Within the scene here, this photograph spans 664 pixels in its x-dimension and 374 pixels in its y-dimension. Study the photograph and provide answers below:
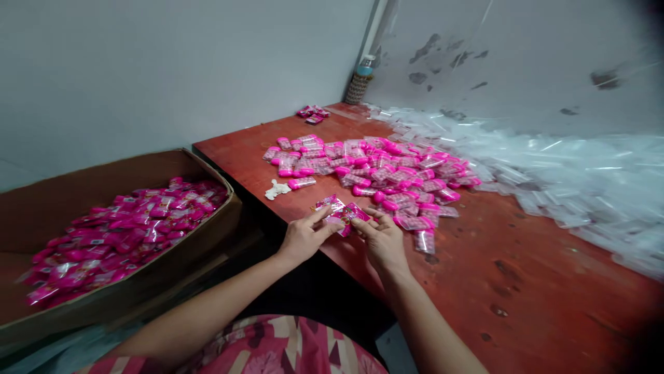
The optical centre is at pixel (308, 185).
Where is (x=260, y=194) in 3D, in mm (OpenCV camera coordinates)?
(-120, 30, 401)

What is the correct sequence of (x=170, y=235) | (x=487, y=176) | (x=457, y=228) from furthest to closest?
(x=487, y=176) > (x=170, y=235) > (x=457, y=228)

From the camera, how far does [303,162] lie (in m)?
0.47

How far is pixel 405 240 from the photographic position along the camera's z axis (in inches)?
13.76

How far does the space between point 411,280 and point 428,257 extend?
6.12 inches

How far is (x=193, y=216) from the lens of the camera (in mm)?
461

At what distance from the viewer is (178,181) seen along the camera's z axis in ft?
1.82

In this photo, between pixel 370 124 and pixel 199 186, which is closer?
pixel 199 186

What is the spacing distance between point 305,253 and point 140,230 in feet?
1.54

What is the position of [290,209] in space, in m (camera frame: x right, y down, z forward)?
(-0.043, 0.075, 0.380)

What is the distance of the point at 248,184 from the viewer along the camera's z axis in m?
0.43

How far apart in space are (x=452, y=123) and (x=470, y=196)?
475 mm

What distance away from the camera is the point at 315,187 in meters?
0.43

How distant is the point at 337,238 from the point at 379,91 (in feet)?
3.16

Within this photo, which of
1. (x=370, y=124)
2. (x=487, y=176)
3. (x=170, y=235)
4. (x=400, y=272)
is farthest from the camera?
(x=370, y=124)

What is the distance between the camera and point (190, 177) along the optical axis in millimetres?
572

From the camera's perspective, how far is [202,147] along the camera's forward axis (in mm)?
525

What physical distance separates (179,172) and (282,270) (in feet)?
1.86

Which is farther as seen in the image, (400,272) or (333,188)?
(333,188)

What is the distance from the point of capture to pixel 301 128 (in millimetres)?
656

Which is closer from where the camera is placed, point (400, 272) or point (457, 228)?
point (400, 272)

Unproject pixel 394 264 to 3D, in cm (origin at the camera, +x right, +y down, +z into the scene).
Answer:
(12.2, 14.7, 22.8)

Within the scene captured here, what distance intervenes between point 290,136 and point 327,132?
15.1cm
